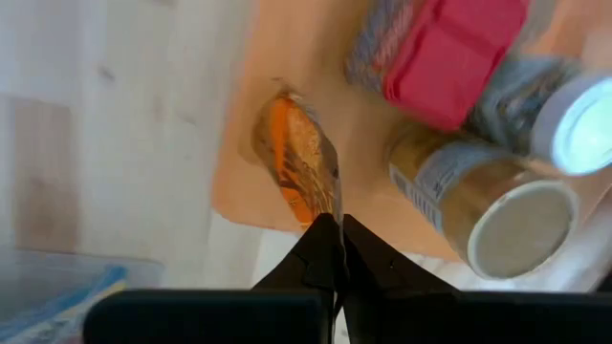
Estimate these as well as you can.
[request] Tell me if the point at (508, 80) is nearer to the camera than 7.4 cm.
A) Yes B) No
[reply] B)
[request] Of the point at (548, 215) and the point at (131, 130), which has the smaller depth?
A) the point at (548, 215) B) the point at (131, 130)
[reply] A)
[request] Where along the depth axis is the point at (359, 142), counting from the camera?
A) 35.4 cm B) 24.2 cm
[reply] B)
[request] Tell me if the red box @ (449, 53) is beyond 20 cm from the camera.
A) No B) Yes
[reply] A)
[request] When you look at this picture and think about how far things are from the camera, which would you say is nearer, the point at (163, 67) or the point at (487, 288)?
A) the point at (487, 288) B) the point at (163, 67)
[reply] B)
